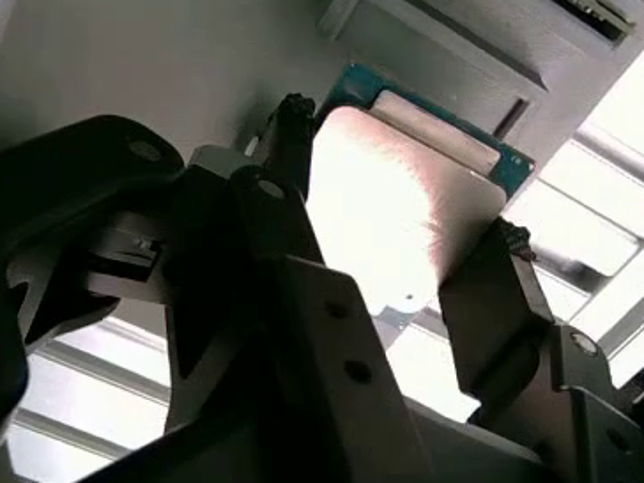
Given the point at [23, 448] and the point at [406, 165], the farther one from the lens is the point at [23, 448].
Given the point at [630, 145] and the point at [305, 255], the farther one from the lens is the point at [630, 145].
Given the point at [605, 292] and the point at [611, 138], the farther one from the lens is the point at [605, 292].
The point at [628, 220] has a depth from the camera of 211 millimetres.
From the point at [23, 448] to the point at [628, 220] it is 239 millimetres.
